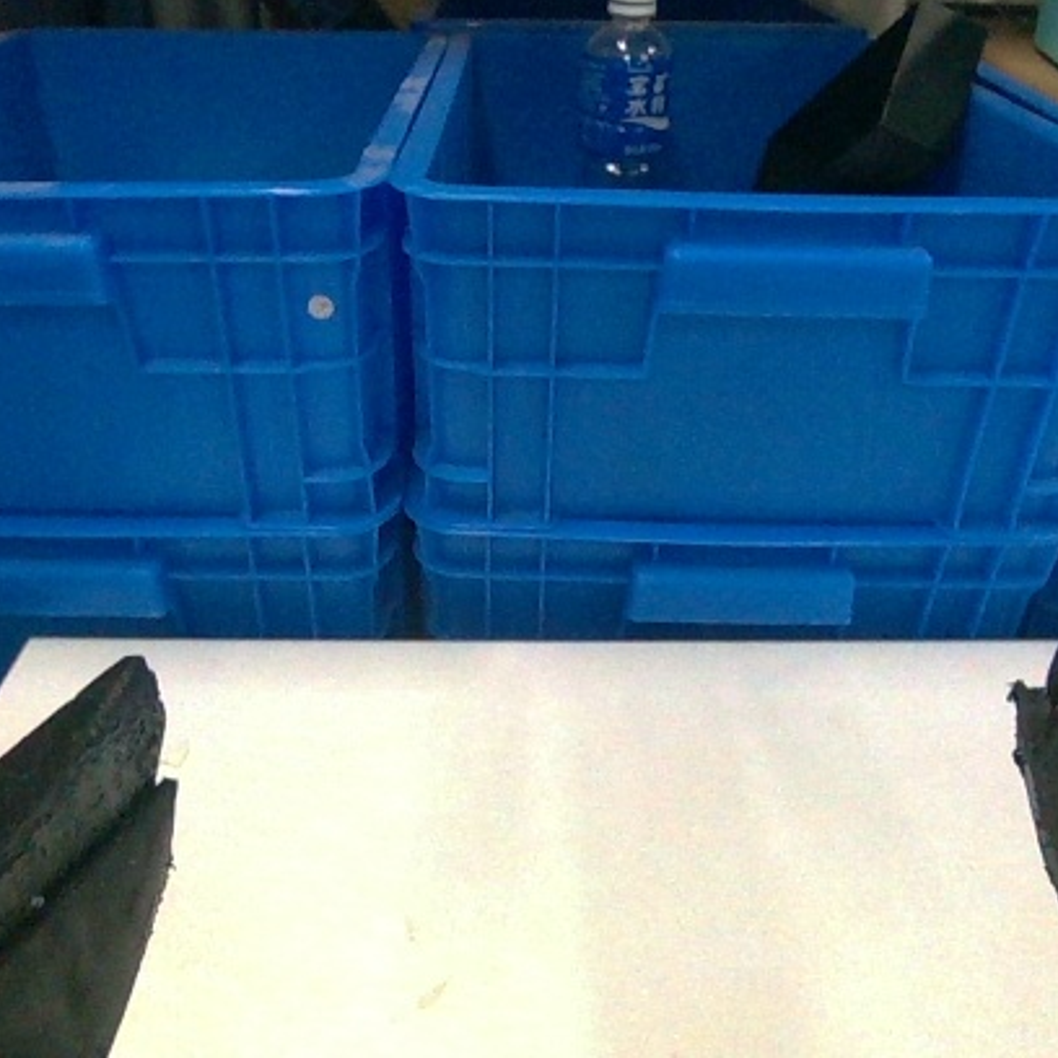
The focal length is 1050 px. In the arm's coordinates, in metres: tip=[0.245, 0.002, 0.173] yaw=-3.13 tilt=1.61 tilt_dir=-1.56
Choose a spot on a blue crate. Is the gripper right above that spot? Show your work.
Blue crate: at (704, 351)
Going straight down, the gripper lands: below the picture
Gap right in the picture ≈ 0.073 m
Gap up in the picture ≈ 0.325 m
Picture right, in the arm's axes = (cos(yaw), sin(yaw)) = (cos(-3.13), sin(-3.13)) = (-1.000, -0.012)
Picture up, in the arm's axes = (-sin(yaw), cos(yaw)) = (0.012, -1.000)
Move = gap right · picture right + gap up · picture up = 0.073 · (-1.000, -0.012) + 0.325 · (0.012, -1.000) = (-0.069, -0.326) m
New position = tip + move = (0.245, 0.002) + (-0.069, -0.326) = (0.176, -0.324) m
Distance to move = √((-0.069)² + (-0.326)²) = 0.333 m
Lined up (within 0.02 m)? 0.333 ≥ 0.02, so no
